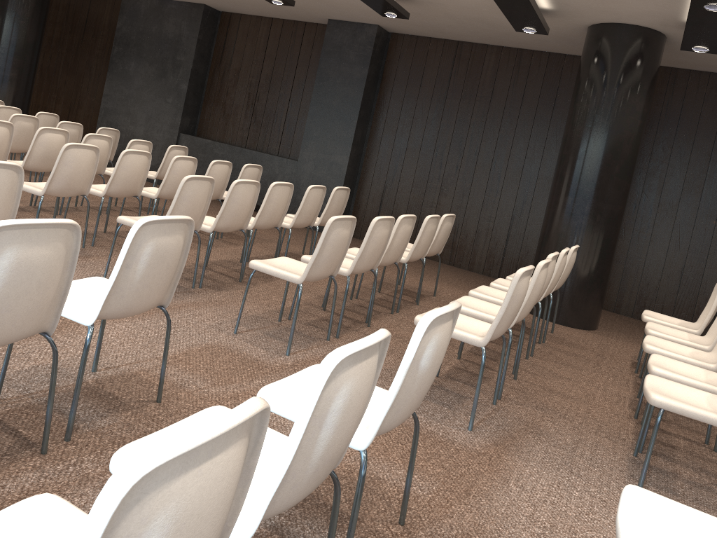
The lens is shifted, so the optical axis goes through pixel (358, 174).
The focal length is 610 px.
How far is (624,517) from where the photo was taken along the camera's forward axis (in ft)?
5.77

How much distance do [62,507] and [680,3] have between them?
5.71 m

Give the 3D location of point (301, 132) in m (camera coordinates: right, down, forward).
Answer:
(-0.91, -0.66, 9.82)

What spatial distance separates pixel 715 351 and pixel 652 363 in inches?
35.4

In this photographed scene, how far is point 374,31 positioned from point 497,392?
6.28 metres

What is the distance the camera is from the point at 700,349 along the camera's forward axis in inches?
174

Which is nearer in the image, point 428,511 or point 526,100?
point 428,511

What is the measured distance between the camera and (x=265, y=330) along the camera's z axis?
415cm

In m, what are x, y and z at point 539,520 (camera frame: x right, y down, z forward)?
(0.74, 1.42, 2.52)

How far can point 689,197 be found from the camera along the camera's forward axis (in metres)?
7.46

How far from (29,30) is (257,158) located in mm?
4691

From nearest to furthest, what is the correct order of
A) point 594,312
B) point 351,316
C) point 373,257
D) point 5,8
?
1. point 373,257
2. point 351,316
3. point 594,312
4. point 5,8

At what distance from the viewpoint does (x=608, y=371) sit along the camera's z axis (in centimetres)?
498

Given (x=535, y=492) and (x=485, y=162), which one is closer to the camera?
(x=535, y=492)

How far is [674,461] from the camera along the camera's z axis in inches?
135

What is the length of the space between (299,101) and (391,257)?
17.6 ft

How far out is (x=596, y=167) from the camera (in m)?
6.28

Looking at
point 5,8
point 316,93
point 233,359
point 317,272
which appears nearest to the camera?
point 233,359

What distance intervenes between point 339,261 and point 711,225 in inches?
213

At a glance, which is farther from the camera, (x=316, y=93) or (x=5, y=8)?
(x=5, y=8)

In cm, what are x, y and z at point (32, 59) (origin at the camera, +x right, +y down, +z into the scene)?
(-569, -201, 1071)

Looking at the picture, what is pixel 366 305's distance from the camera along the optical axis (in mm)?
5397

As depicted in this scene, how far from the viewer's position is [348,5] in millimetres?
8144
